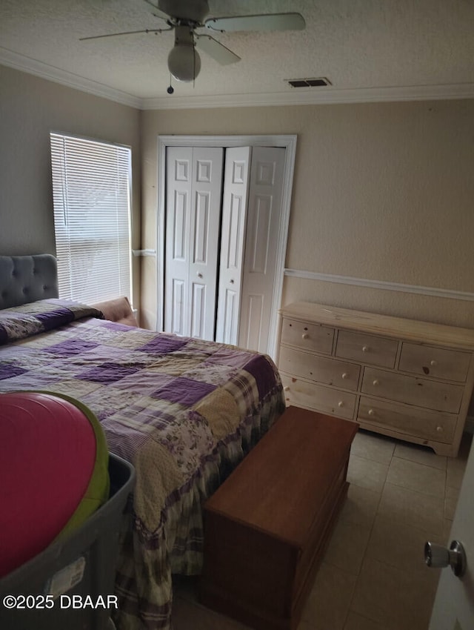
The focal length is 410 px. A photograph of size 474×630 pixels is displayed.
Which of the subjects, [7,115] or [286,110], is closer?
[7,115]

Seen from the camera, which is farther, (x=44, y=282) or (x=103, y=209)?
(x=103, y=209)

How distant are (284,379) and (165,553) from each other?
6.50 ft

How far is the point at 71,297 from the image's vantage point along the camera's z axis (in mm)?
3773

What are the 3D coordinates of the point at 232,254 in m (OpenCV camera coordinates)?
(-0.05, -0.57, 3.93)

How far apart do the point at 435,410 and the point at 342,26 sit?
2.42 m

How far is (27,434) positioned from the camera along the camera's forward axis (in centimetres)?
94

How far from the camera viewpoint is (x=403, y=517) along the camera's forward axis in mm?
2322

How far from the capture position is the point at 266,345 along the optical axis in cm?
397

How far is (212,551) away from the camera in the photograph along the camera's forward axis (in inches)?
66.5

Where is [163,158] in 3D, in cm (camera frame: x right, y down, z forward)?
(-74, -156, 414)

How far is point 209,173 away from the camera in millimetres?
3938

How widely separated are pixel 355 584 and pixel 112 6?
2.98 m

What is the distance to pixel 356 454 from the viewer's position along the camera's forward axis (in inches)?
115

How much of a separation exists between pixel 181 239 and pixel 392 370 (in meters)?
2.38

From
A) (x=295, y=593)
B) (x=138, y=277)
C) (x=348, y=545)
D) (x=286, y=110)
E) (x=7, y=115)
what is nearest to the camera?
(x=295, y=593)

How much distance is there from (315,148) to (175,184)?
1451mm

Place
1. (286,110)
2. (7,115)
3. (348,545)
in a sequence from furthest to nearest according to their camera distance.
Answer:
(286,110) > (7,115) > (348,545)

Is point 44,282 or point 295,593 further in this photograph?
point 44,282

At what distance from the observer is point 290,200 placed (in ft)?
11.9

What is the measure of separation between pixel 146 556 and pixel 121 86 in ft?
11.8

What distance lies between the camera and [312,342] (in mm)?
3199

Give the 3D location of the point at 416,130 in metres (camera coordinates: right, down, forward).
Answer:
(1.34, -1.38, 3.09)
